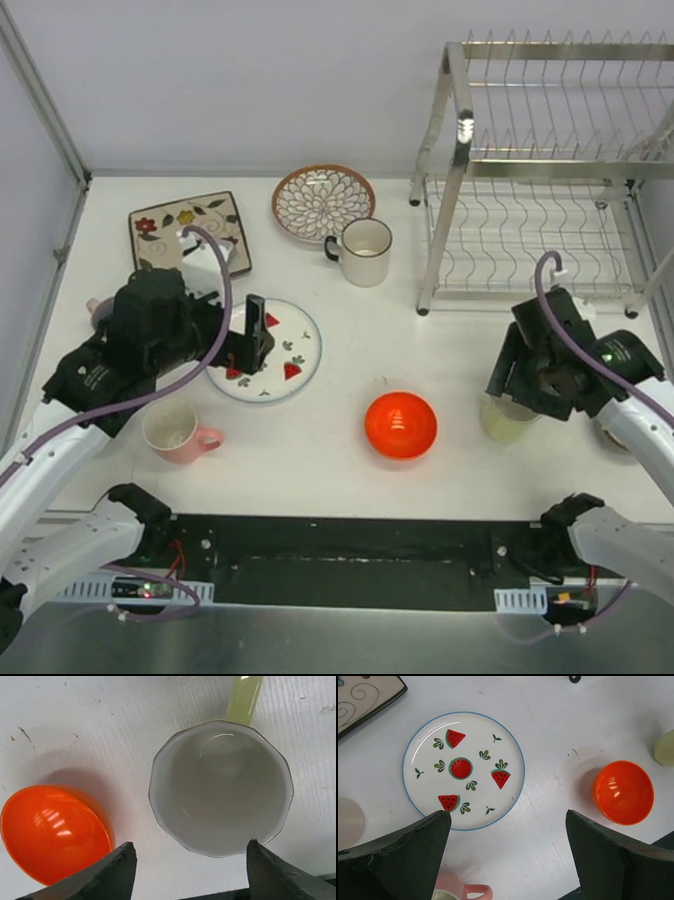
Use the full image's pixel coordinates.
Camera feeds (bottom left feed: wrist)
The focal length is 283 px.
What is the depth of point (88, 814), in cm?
27.9
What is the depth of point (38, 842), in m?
0.292
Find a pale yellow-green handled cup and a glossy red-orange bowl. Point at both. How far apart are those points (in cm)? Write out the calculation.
Pale yellow-green handled cup: pixel (222, 784), depth ≈ 27.3 cm
Glossy red-orange bowl: pixel (53, 833), depth ≈ 29.5 cm
Offset across the image ≈ 18.3 cm
Depth offset = 29.5 − 27.3 = 2.2 cm
Total distance = √(offset across the image² + depth offset²) = √(18.3² + 2.2²) = 18.4 cm
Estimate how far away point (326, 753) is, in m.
0.253
